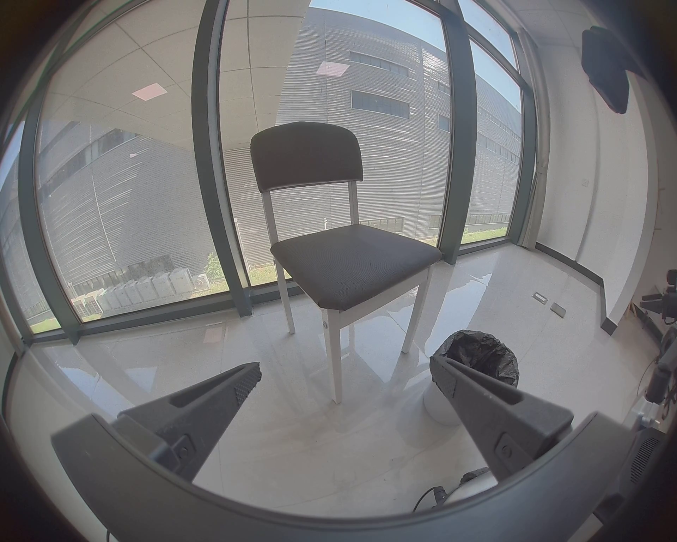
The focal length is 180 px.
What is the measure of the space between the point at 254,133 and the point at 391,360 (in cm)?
112.2

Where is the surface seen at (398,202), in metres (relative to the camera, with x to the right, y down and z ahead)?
(0.384, -0.445, 1.092)

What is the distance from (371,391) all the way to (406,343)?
8.73 inches

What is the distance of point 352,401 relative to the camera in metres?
0.51

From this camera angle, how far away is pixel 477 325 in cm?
75.7

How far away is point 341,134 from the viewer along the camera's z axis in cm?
53.9

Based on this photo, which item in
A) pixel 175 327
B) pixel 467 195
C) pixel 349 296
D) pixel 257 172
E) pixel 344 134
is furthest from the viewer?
pixel 467 195

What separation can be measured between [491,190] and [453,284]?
1208 mm

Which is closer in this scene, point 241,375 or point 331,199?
point 241,375

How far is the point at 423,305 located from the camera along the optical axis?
1.815 ft

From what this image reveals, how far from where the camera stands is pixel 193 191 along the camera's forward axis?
0.65 m

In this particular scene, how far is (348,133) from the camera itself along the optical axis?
55.4 cm

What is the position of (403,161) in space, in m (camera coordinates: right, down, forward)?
(0.393, -0.669, 0.970)

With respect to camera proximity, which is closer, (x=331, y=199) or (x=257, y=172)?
(x=257, y=172)

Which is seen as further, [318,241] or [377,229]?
[377,229]

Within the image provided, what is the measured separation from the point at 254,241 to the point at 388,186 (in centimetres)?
82.0

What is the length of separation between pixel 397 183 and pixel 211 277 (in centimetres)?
121.4

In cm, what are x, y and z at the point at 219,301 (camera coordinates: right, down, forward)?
(-63.9, 16.2, 86.4)

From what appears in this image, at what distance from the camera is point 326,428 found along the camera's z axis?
0.44 meters

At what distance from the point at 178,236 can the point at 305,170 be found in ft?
2.36

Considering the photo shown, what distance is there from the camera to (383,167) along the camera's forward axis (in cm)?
94.7

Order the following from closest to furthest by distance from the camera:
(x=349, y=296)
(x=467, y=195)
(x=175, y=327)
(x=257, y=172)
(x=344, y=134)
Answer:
1. (x=349, y=296)
2. (x=257, y=172)
3. (x=344, y=134)
4. (x=175, y=327)
5. (x=467, y=195)

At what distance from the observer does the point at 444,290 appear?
40.41 inches
